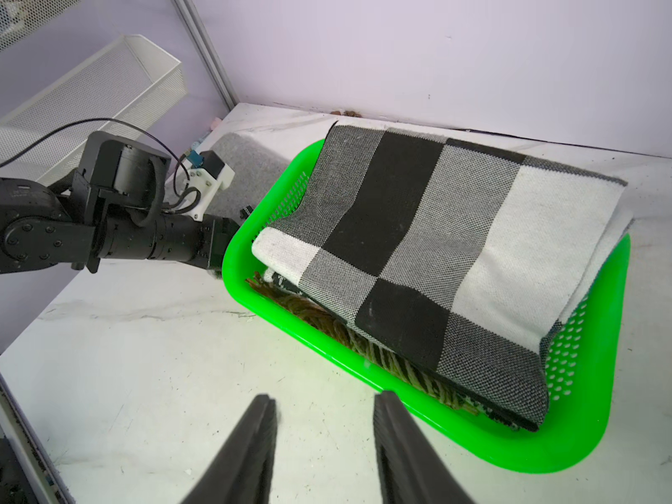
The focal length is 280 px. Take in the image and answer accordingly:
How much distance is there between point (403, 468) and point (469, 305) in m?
0.234

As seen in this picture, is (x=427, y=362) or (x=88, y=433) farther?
(x=88, y=433)

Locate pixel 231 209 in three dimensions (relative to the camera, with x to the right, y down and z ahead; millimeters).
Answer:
(-201, -76, 530)

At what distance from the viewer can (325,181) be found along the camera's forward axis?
15.18 inches

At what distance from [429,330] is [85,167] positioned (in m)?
0.357

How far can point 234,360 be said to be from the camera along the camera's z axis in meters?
0.379

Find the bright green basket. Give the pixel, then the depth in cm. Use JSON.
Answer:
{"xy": [556, 445], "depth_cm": 20.6}

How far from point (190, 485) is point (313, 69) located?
646 millimetres

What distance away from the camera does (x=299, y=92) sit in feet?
2.036

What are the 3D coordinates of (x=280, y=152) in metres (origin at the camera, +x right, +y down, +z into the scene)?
(-0.119, -0.197, 0.591)

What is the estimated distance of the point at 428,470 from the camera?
6.4 centimetres

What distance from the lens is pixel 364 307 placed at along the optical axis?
0.938 ft

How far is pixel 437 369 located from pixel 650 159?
1.444ft

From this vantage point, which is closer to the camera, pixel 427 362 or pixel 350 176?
pixel 427 362

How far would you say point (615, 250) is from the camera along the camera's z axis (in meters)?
0.269

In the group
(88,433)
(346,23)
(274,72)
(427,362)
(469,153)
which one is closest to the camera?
(427,362)

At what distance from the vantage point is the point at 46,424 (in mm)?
383

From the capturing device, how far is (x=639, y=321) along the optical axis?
31.6 centimetres
